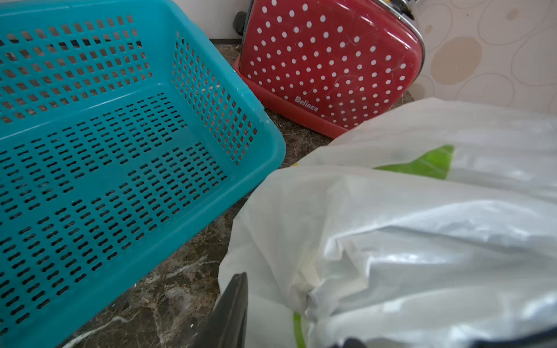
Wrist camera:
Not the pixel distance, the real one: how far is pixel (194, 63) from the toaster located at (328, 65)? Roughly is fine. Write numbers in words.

one hundred eighty-one millimetres

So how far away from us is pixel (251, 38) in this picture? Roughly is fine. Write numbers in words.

two hundred seventy-two millimetres

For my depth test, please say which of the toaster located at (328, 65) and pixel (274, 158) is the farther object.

the toaster located at (328, 65)

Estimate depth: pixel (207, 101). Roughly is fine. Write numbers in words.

two hundred seventy millimetres

